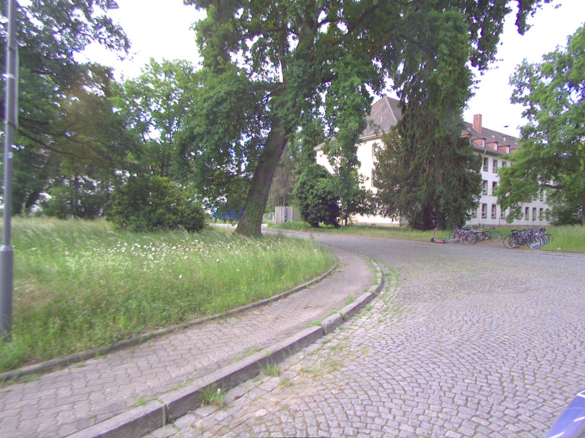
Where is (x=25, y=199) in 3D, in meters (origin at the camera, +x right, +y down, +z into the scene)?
(-30.48, -2.20, 41.92)

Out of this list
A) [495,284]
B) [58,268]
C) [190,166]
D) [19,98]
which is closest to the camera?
[19,98]

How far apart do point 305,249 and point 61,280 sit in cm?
770

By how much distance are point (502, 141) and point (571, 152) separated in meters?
31.4

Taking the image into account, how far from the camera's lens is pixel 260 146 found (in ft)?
57.5

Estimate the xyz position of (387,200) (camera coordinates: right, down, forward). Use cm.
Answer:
(863, -158, 3286)

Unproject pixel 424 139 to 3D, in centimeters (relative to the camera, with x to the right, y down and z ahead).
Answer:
(1084, -631, 2957)

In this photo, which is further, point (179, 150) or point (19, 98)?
point (179, 150)

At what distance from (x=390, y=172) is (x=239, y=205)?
58.7 feet

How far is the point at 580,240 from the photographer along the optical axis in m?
19.5

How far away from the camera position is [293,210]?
152 feet

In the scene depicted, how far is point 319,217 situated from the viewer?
36568mm

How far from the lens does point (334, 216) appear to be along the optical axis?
37.6m

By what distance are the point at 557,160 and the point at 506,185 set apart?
5828 millimetres

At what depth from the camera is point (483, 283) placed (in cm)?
878

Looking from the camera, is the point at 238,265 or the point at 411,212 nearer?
the point at 238,265

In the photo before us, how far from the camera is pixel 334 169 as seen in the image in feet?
41.1

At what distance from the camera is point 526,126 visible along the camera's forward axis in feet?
120

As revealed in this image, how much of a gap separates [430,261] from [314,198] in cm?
2352

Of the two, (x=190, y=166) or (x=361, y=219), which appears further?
(x=361, y=219)

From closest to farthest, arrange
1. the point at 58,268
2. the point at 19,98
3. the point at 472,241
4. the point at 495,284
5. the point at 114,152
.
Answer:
the point at 19,98
the point at 58,268
the point at 495,284
the point at 114,152
the point at 472,241

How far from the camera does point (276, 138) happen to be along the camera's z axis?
17529mm

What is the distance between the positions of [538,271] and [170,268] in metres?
10.5
